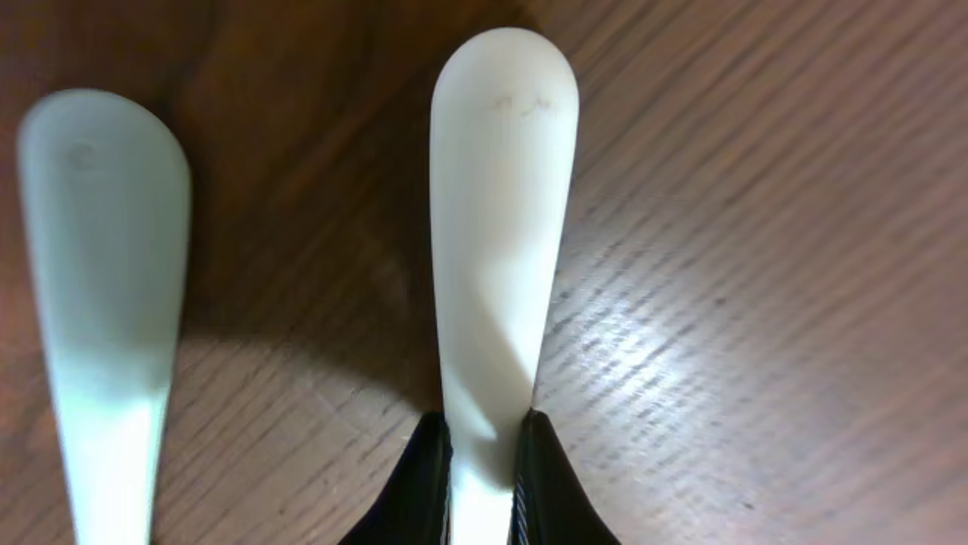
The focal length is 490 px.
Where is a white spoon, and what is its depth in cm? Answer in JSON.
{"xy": [102, 159], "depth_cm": 7.4}
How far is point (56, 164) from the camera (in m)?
0.07
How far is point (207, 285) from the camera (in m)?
0.09
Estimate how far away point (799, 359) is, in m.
0.10
